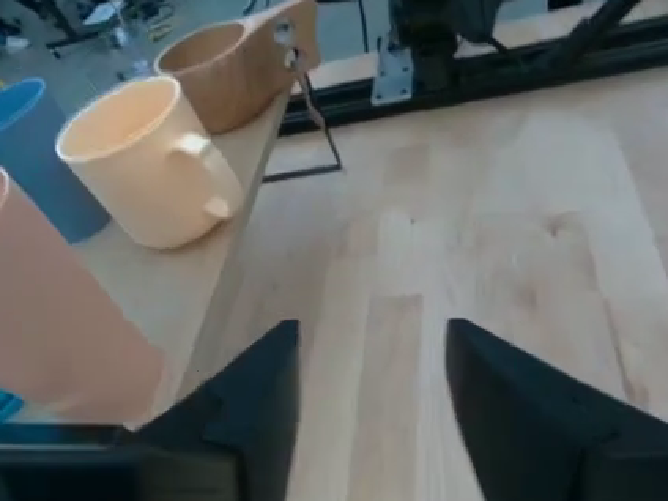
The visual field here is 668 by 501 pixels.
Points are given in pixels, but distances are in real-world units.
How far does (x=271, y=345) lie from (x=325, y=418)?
0.328 m

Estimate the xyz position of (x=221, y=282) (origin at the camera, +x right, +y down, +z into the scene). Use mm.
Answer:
(-72, 21, 325)

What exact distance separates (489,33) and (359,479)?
0.295m

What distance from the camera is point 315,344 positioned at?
45.0cm

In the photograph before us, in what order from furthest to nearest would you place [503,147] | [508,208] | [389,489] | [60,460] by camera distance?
[503,147] → [508,208] → [389,489] → [60,460]

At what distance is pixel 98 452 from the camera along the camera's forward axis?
1.38 inches

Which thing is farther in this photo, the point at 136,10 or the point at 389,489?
the point at 136,10

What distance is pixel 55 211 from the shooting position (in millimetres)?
378

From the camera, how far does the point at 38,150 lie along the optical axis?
1.130ft

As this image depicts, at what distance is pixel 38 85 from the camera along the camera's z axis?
0.360 meters

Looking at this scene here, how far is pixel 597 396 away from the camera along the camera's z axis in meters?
0.072

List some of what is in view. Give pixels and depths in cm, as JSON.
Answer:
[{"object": "front-row cups", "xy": [144, 158], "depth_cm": 29.6}]

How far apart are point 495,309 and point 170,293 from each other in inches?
10.01

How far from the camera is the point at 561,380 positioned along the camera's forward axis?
7.7 cm

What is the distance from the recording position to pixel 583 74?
22.72 inches

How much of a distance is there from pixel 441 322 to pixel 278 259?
0.195m

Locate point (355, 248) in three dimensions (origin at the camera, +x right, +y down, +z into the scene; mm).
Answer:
(21, -2, 515)

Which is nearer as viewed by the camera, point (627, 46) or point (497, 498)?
point (497, 498)
